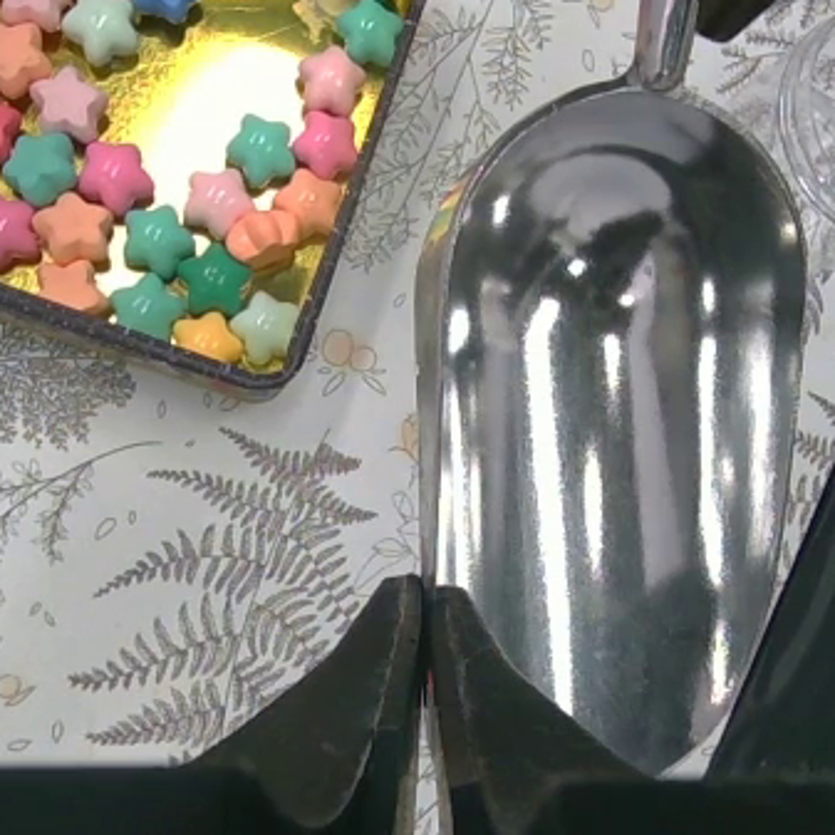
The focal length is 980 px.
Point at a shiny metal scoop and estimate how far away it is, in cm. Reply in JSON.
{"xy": [610, 286], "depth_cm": 14.3}
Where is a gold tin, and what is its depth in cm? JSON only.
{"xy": [201, 75], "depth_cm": 32.9}
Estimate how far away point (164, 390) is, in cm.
32.7
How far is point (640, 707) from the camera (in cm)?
14.4
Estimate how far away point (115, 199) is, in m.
0.309
